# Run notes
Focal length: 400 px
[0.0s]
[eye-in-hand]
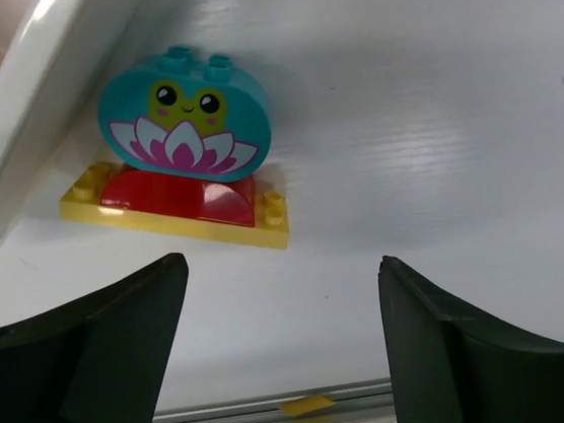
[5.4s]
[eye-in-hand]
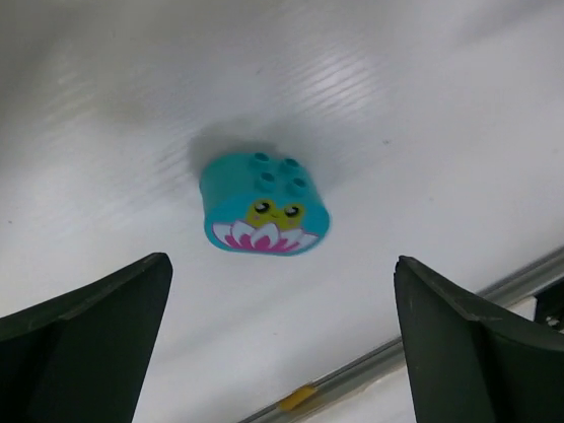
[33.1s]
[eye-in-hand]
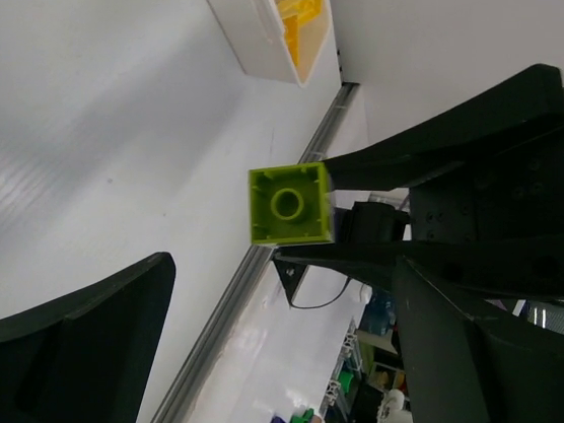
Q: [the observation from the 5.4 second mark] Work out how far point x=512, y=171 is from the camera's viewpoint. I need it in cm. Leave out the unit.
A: 27
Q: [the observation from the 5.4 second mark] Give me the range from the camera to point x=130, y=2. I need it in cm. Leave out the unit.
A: 15
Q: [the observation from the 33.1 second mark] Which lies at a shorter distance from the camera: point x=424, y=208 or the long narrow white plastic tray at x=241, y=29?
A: point x=424, y=208
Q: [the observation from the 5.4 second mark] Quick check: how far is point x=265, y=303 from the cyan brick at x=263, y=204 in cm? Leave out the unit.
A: 11
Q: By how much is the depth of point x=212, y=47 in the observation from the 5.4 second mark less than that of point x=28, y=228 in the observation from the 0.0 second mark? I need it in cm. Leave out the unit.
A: 3
